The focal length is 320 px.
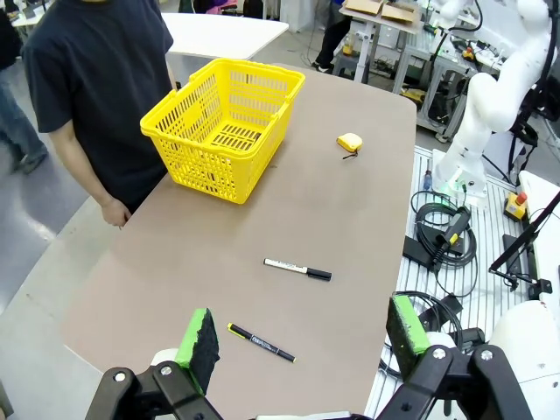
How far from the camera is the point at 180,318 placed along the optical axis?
545mm

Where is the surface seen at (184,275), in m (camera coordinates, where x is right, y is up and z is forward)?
(-0.187, -0.123, 0.599)

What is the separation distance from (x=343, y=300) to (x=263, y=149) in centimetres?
34.7

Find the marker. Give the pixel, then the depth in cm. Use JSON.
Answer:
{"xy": [297, 270], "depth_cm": 62.1}

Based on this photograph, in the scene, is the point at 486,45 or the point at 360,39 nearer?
the point at 486,45

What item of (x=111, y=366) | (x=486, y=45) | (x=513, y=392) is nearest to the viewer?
(x=513, y=392)

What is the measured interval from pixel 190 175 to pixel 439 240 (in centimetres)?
70.3

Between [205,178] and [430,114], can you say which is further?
[430,114]

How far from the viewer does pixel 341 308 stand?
22.77 inches

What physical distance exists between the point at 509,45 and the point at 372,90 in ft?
6.23

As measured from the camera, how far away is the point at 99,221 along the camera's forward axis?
68.26 inches

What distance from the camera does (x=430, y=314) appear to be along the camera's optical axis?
70.5cm

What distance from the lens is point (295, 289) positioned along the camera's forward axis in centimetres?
59.8

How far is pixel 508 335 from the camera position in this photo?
346 mm

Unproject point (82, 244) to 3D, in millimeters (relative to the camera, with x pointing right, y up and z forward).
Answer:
(-1160, -187, 1622)

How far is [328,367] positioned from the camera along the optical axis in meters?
0.51

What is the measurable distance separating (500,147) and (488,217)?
4.772ft

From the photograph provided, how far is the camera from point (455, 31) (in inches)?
80.47
